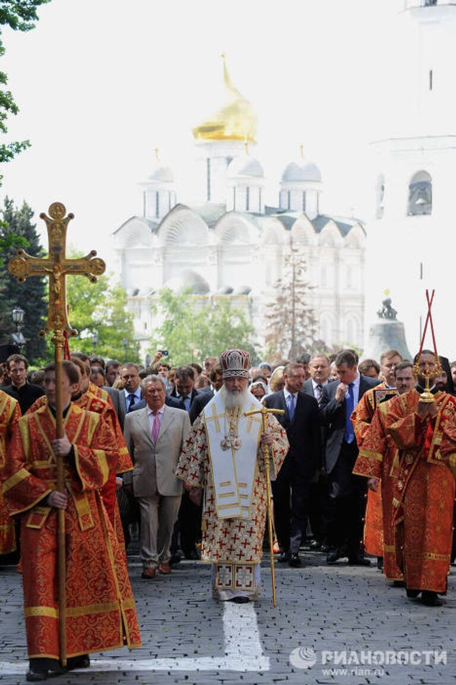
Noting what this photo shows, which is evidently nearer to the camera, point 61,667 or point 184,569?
point 61,667

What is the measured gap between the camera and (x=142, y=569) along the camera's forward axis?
1288 cm

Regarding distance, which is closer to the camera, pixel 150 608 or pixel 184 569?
pixel 150 608

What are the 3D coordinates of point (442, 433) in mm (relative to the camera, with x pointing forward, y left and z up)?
(10820, -1468, -621)

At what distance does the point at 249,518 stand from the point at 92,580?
2837 millimetres

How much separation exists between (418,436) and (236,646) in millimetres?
2529

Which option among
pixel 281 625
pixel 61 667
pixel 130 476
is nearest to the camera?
pixel 61 667

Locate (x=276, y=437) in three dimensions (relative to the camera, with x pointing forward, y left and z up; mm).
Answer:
(11219, -343, -678)

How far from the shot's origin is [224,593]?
36.0ft

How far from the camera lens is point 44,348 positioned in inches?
2103

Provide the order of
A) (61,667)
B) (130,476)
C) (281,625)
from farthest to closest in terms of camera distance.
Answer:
(130,476), (281,625), (61,667)

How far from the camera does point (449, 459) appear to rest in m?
10.8

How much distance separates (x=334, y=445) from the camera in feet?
44.8

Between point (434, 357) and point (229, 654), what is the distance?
3.04 m

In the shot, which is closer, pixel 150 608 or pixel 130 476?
pixel 150 608

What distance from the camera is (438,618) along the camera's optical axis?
1009 centimetres

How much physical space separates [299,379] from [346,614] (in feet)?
11.8

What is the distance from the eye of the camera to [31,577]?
324 inches

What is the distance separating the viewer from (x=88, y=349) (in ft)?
231

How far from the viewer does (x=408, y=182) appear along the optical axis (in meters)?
62.8

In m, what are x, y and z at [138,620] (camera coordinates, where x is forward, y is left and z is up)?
(10.02, 0.57, -1.76)

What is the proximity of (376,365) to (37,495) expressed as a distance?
7053 millimetres

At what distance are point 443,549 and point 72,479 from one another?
3.38 meters
